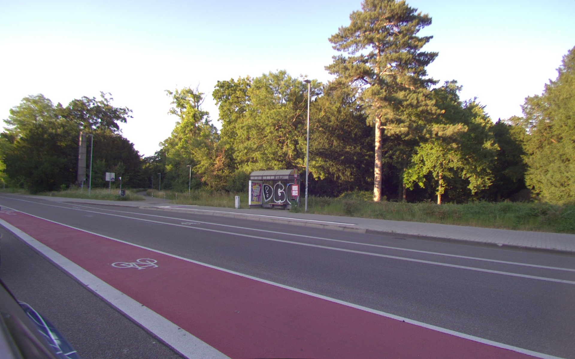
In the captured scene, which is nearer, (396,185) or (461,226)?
(461,226)

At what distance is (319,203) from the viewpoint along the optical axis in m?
21.6

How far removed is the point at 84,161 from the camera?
187ft

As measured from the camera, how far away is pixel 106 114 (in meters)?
61.7

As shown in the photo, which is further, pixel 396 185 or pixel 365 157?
pixel 396 185

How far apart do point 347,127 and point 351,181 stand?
8.85 m

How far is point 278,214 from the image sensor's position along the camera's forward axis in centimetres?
1839

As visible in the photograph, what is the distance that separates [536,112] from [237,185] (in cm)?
3772

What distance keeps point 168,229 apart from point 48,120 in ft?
207

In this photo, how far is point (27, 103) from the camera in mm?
62036

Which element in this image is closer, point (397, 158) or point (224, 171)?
point (224, 171)

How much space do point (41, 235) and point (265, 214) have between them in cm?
1158

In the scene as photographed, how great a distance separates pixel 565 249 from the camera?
822 cm

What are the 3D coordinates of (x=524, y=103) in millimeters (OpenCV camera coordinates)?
(31810, -9551, 39353)

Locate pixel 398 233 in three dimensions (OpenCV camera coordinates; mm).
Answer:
(4316, 2011, 11141)

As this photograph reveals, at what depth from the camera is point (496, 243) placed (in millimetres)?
9211

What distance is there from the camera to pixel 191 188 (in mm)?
43653

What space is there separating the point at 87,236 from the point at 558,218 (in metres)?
17.5

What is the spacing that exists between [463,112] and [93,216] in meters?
41.2

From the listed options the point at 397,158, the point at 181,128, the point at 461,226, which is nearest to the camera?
the point at 461,226

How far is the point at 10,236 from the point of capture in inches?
359

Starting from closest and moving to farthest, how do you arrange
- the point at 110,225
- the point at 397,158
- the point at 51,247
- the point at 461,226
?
the point at 51,247 → the point at 110,225 → the point at 461,226 → the point at 397,158

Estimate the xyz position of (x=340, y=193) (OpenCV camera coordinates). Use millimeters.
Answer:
(8794, 2209, 46125)
